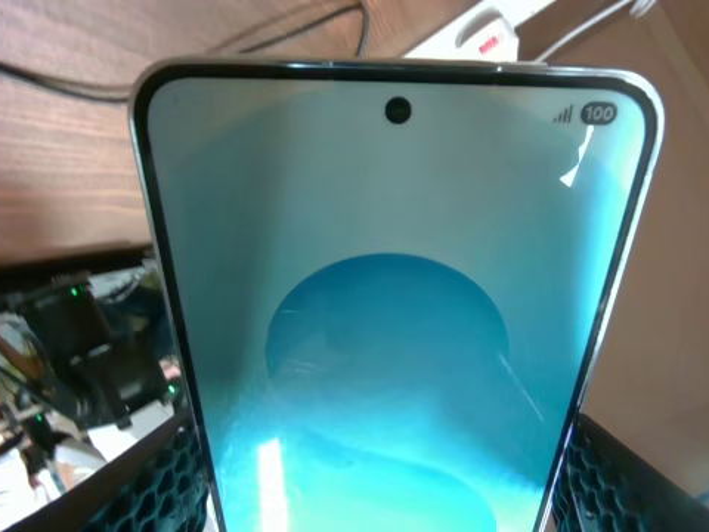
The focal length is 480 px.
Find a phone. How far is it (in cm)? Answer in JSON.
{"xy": [396, 201], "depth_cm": 7.2}
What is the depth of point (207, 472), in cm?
9.7
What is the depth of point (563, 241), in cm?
7.3
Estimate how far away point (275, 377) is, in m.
0.086
